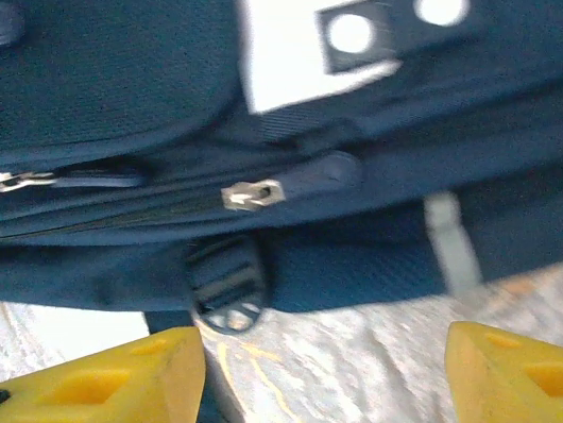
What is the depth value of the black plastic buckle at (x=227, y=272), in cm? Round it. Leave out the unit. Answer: 16
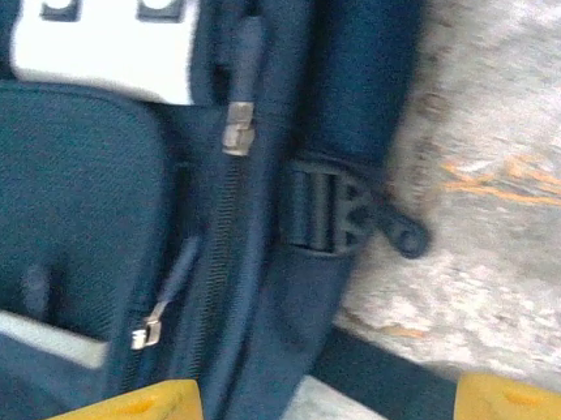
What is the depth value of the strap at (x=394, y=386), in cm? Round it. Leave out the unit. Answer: 19
